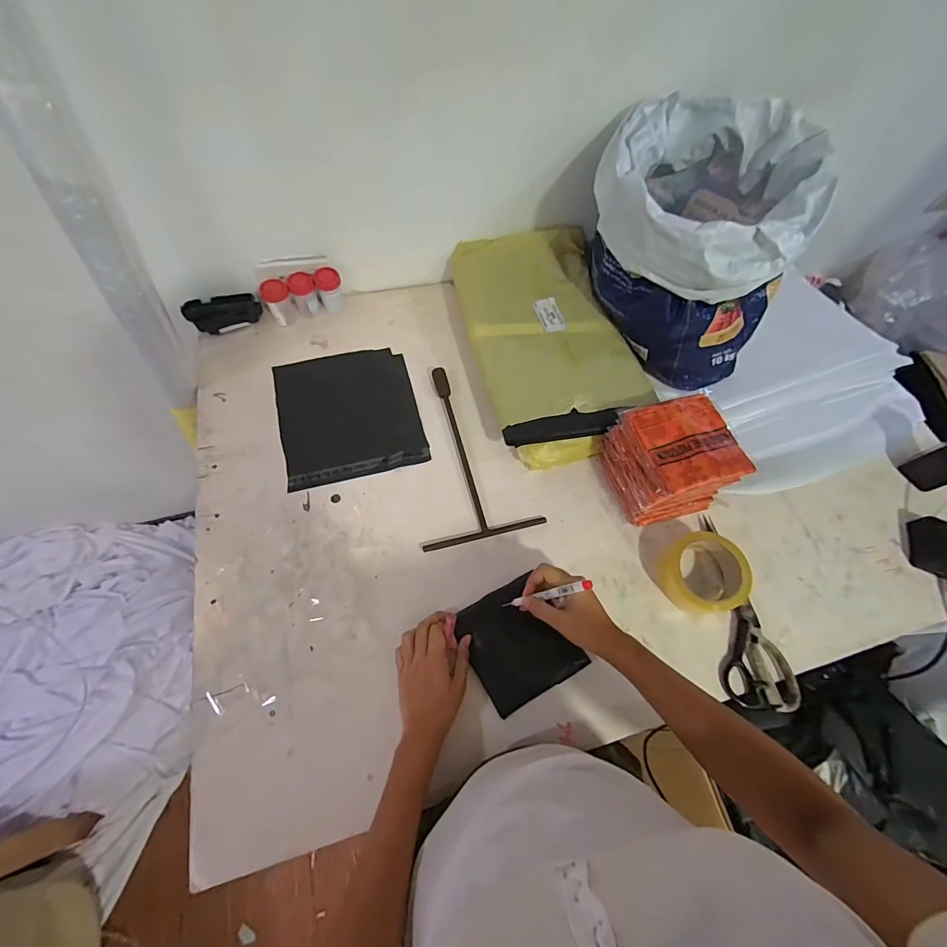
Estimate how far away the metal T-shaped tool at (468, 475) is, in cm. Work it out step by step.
Edge pixels: (440, 366), (428, 552)
True size across the view ~ 28.8 cm
Size in pixels = sqrt((440 - 428)**2 + (552 - 366)**2) = 186 px
Focal length ~ 400 px
Distance = focal length * true size / size in pixels = 400 * 28.8 / 186 = 61.9 cm
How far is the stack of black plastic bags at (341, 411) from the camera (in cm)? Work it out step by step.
Edge pixels: (279, 433), (417, 404)
True size across the view ~ 22.7 cm
Size in pixels = sqrt((417 - 279)**2 + (433 - 404)**2) = 141 px
Distance = focal length * true size / size in pixels = 400 * 22.7 / 141 = 64.4 cm
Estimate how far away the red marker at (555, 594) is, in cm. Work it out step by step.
Edge pixels: (507, 604), (592, 581)
True size across the view ~ 10.4 cm
Size in pixels = sqrt((592 - 507)**2 + (604 - 581)**2) = 88 px
Distance = focal length * true size / size in pixels = 400 * 10.4 / 88 = 47.3 cm
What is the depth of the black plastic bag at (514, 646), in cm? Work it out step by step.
Edge pixels: (485, 595), (547, 691)
True size across the view ~ 14.5 cm
Size in pixels = sqrt((547 - 485)**2 + (691 - 595)**2) = 114 px
Distance = focal length * true size / size in pixels = 400 * 14.5 / 114 = 50.9 cm
